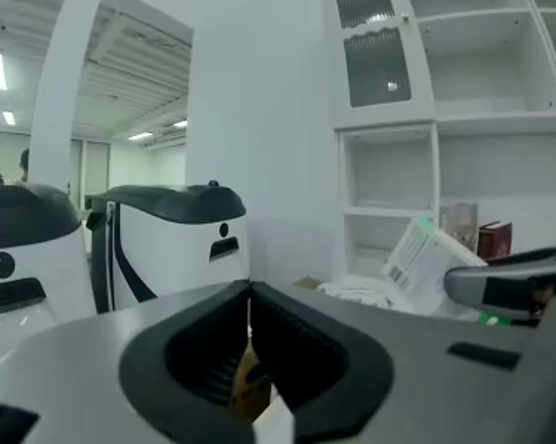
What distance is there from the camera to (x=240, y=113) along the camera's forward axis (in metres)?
1.193

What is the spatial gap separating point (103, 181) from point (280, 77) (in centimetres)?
569.5

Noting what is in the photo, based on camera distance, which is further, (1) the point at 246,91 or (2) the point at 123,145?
(2) the point at 123,145

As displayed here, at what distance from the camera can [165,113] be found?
358.7cm

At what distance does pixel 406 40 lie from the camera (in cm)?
49.1

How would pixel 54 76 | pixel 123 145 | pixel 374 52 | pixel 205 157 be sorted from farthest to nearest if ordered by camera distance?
pixel 123 145 → pixel 205 157 → pixel 54 76 → pixel 374 52

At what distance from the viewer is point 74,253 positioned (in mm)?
457

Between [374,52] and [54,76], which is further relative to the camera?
[54,76]

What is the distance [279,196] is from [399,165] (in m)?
0.576

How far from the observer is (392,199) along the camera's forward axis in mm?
841

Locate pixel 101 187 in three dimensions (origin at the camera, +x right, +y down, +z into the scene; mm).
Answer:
(-4434, -698, 4605)

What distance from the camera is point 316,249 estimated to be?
1.067 m

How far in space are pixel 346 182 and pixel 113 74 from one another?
10.699ft

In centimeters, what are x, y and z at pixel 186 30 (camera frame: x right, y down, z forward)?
(-73.3, -155.6, 130.3)

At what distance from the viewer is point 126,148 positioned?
459.7cm

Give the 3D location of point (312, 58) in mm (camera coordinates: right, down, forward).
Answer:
(190, -785, 907)

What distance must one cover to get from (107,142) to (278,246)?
19.186ft

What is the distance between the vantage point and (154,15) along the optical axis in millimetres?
1058

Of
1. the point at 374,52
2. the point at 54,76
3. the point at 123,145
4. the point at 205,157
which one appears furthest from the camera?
the point at 123,145

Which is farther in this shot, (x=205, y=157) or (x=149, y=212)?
(x=205, y=157)

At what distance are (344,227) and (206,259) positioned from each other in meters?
0.483

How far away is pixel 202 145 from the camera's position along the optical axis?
4.612ft

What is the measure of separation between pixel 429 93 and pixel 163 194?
88.8cm
